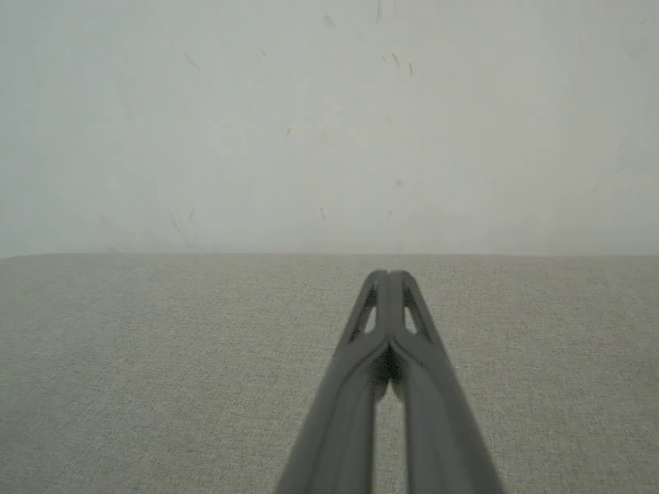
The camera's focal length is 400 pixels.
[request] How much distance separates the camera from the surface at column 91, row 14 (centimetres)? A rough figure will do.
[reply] roughly 57 cm
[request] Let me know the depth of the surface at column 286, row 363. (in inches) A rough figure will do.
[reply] roughly 12 in
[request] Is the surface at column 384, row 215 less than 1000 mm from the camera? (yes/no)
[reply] yes
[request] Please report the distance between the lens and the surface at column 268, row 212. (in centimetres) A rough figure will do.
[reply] roughly 65 cm
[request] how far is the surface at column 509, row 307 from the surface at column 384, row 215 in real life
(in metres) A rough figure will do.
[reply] roughly 0.29 m
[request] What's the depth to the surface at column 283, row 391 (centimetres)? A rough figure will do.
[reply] roughly 29 cm
